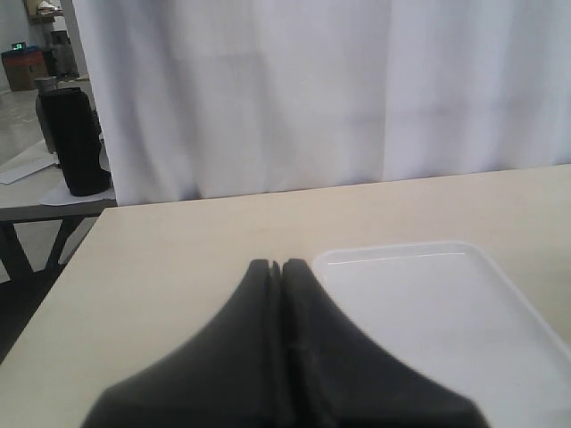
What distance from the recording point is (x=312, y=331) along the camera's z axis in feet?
0.258

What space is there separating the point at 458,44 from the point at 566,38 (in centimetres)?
15.7

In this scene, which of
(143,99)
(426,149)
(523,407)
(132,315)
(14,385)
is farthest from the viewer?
(426,149)

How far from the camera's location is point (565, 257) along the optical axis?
507 millimetres

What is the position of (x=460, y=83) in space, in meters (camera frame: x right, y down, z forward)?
(0.269, -0.168, 0.670)

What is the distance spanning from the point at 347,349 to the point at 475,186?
0.695 metres

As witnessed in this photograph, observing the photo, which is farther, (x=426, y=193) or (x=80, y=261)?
(x=426, y=193)

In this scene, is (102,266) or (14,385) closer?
(14,385)

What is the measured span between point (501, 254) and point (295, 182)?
0.337m

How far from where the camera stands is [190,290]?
0.513m

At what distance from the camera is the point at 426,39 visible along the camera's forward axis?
2.082 feet

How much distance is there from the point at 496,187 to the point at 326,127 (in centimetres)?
28.1

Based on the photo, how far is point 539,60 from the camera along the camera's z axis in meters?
0.655

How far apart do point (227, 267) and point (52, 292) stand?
0.692 ft

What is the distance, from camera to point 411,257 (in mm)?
532

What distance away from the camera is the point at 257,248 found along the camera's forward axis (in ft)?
1.921

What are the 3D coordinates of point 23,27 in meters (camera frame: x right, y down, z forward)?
(-2.528, -1.627, 4.316)

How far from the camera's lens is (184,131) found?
27.07 inches

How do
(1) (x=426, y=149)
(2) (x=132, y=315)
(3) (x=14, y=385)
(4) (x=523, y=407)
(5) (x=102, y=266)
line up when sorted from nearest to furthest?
(4) (x=523, y=407)
(3) (x=14, y=385)
(2) (x=132, y=315)
(5) (x=102, y=266)
(1) (x=426, y=149)

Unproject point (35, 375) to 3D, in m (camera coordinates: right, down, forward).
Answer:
(-0.230, 0.169, 0.412)

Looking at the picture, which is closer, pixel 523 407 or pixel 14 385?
pixel 523 407

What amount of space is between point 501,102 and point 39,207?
0.811 m

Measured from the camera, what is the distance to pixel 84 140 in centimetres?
78.3
